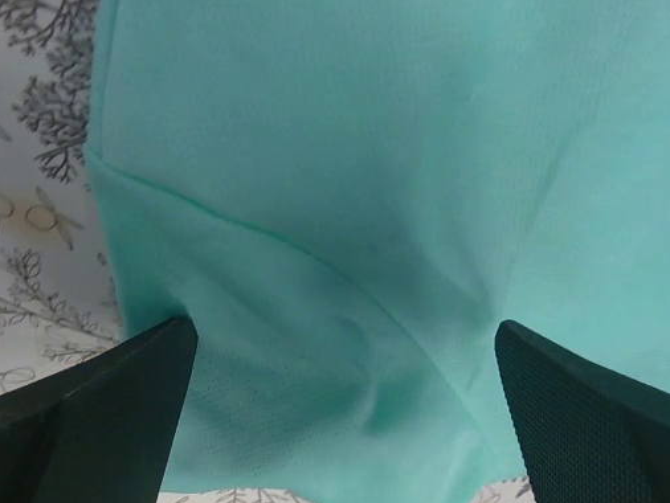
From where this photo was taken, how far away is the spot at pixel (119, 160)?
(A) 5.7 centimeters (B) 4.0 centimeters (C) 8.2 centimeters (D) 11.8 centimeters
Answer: (D)
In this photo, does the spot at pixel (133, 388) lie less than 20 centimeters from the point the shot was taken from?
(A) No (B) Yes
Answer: (B)
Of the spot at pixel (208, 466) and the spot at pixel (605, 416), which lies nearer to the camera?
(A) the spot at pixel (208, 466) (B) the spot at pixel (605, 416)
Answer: (B)
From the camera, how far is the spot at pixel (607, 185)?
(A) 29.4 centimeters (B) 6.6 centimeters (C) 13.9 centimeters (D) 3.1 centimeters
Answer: (C)
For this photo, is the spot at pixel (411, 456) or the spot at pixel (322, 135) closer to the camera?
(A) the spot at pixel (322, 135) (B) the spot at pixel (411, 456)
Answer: (A)
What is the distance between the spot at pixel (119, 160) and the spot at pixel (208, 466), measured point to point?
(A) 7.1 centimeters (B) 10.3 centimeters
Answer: (B)
